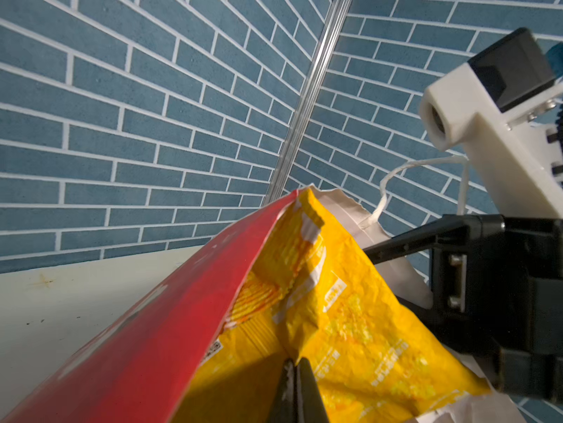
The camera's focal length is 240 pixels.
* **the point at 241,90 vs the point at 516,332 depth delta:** 452 mm.
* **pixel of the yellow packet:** 349,311
